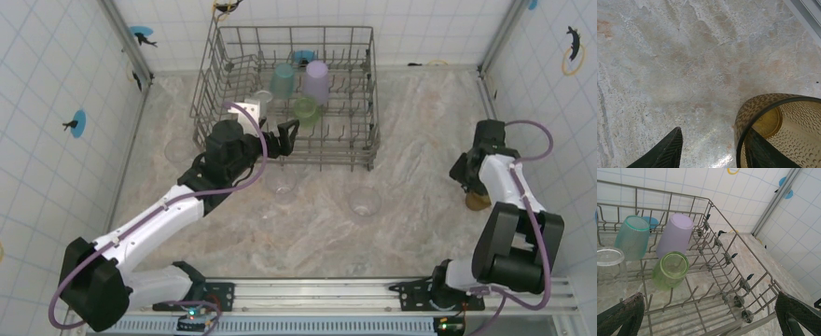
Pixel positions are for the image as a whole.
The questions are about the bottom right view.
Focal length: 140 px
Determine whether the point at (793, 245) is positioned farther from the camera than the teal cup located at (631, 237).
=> yes
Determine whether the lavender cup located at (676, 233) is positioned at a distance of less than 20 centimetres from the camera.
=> no
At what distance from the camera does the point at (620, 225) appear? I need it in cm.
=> 47.6 centimetres from the camera.
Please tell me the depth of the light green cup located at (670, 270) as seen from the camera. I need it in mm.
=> Roughly 298 millimetres from the viewpoint.
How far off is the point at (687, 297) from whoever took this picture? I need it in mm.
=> That's 386 millimetres.
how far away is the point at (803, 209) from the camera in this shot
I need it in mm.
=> Roughly 645 millimetres.
